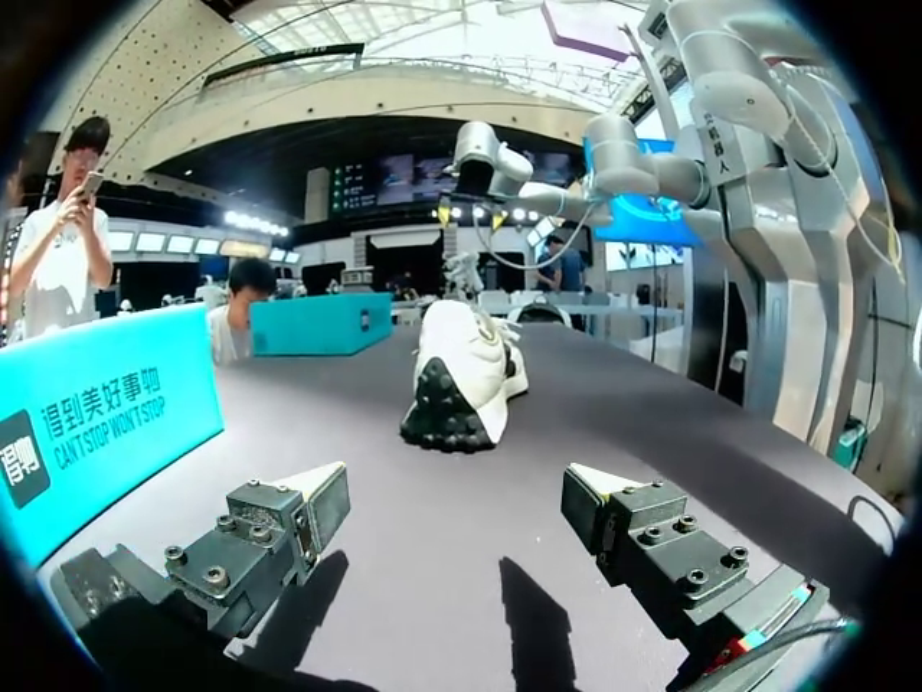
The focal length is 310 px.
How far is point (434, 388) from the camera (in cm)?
24.0
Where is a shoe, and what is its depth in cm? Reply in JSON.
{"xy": [461, 381], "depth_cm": 24.4}
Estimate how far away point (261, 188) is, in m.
4.830
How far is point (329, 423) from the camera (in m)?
0.305
